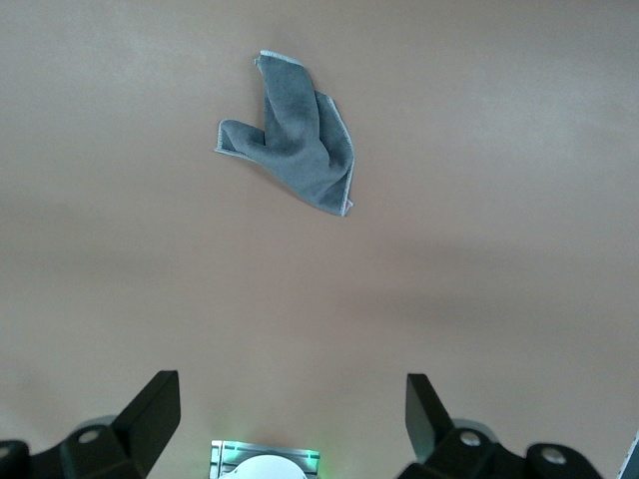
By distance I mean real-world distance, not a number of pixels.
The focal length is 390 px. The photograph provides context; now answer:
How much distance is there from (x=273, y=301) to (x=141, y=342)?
23.2cm

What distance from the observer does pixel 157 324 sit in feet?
2.05

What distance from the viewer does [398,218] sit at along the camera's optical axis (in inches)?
23.15

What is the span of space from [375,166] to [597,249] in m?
0.38

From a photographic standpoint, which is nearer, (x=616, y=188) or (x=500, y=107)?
(x=500, y=107)

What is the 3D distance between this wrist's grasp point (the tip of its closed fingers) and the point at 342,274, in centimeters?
44.9

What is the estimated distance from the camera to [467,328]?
641 mm

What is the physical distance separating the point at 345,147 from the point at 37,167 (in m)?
0.45

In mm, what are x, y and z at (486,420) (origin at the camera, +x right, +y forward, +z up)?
(298, 693, -325)

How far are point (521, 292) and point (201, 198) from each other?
1.735ft

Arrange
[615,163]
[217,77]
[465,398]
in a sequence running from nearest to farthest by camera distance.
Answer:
1. [217,77]
2. [615,163]
3. [465,398]

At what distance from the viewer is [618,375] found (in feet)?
2.21

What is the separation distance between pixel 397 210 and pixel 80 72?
0.48 m

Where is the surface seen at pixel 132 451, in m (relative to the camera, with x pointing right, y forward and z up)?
(-0.056, 0.113, -0.062)

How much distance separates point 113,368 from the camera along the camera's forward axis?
2.121 ft

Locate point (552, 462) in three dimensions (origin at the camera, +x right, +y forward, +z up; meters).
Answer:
(0.056, 0.093, -0.054)

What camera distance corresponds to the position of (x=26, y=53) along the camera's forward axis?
515mm

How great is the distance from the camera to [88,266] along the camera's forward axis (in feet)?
1.96

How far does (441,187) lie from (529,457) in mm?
513

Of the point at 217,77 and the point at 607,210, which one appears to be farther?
the point at 607,210

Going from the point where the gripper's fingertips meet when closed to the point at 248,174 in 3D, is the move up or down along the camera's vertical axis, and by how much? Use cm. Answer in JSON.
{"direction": "up", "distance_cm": 15.8}

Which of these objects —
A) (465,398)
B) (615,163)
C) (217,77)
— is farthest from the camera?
(465,398)

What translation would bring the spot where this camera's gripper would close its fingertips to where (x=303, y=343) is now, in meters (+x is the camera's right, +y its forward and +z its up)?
(-0.021, 0.477, -0.111)

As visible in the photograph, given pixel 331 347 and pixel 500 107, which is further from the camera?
pixel 331 347

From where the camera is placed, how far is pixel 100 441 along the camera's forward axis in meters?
0.10

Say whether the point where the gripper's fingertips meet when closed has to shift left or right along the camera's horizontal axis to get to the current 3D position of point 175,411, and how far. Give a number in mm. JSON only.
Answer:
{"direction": "left", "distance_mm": 46}

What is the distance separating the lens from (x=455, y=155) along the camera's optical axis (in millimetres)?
564
